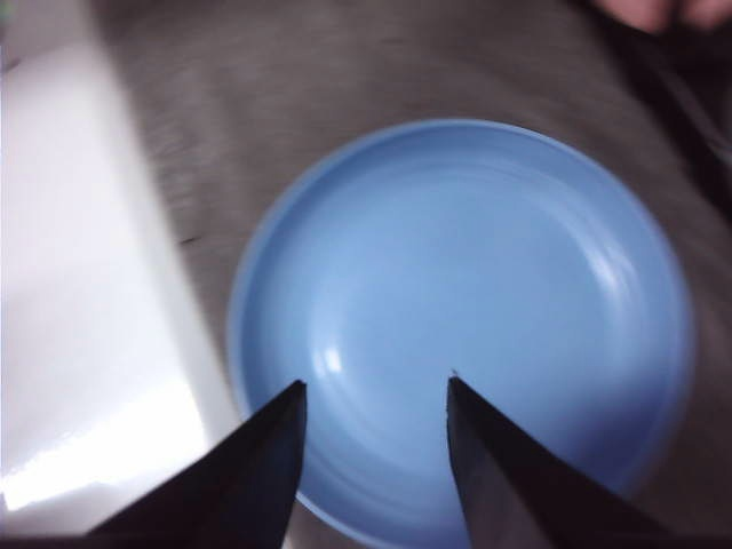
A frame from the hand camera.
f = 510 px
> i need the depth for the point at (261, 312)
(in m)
I'd say 0.240 m.
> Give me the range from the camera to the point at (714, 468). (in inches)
The camera is 9.0 in from the point at (714, 468).
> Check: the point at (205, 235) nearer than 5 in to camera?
No.
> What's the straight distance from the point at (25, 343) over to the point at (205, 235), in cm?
It's about 10.3 cm.
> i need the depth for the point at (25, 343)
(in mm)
The camera is 260 mm from the point at (25, 343).
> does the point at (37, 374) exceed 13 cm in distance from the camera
Yes.
